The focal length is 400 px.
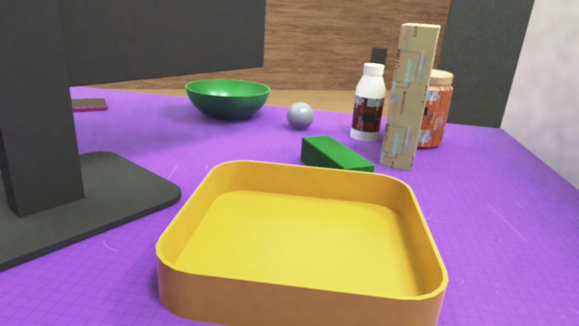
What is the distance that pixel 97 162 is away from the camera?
0.459 meters

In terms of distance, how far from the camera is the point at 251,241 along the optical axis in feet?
1.119

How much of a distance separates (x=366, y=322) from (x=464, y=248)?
162mm

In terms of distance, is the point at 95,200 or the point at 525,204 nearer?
the point at 95,200

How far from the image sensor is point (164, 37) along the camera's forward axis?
0.425 metres

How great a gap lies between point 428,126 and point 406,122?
106 mm

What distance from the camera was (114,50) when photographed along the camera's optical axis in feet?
1.269

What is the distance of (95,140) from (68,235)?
0.886 feet

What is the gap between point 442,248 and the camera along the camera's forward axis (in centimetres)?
35.6

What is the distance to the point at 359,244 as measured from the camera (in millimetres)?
348

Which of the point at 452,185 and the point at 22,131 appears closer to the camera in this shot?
the point at 22,131

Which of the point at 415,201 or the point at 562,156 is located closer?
the point at 415,201

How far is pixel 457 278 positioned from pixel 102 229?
297mm

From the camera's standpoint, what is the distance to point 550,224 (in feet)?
1.351

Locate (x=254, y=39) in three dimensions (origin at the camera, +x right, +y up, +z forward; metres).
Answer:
(-0.046, 0.164, 0.529)

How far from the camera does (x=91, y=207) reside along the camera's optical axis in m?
0.364

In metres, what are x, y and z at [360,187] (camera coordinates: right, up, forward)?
(0.075, -0.026, 0.418)
